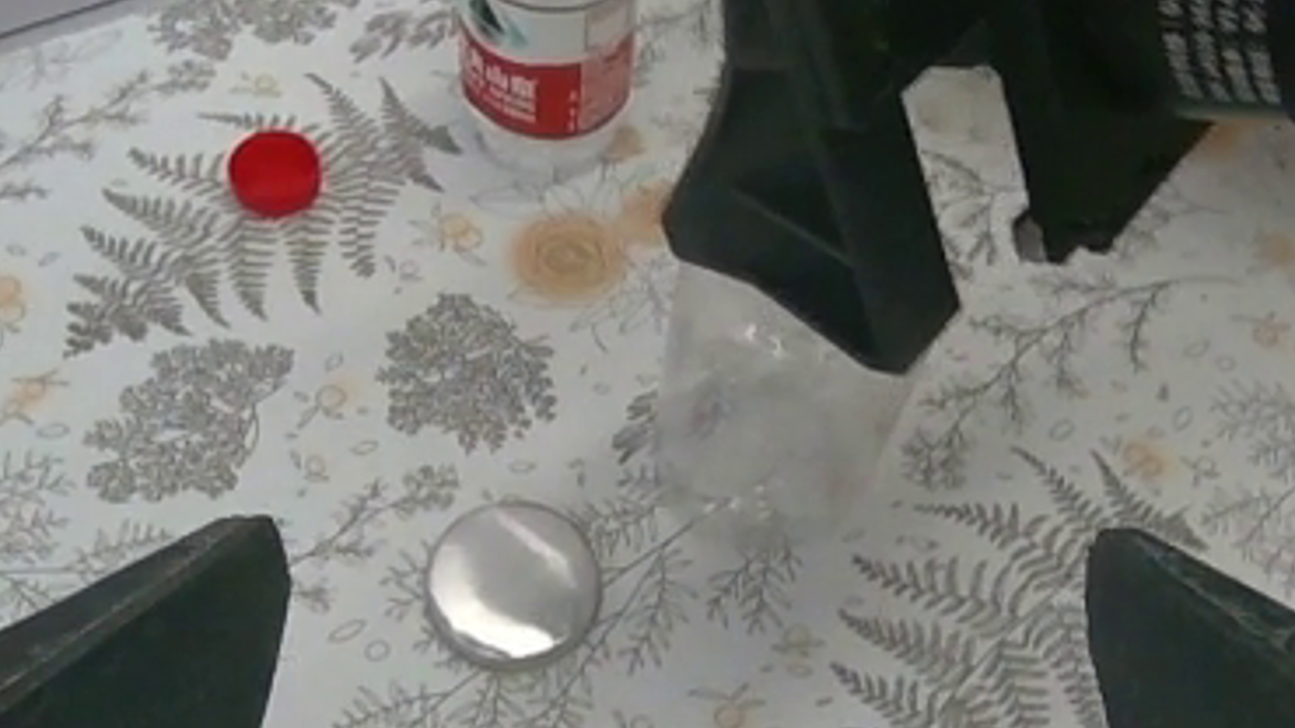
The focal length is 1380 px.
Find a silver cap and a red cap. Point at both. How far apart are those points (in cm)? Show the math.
Silver cap: pixel (516, 579), depth ≈ 41.8 cm
Red cap: pixel (274, 166), depth ≈ 48.9 cm
Difference across the image ≈ 16.7 cm
Depth difference = 48.9 - 41.8 = 7.1 cm
Total distance = √(difference across the image² + depth difference²) = √(16.7² + 7.1²) = 18.1 cm
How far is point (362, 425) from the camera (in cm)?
45.1
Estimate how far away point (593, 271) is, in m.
0.49
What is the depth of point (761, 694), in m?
0.41
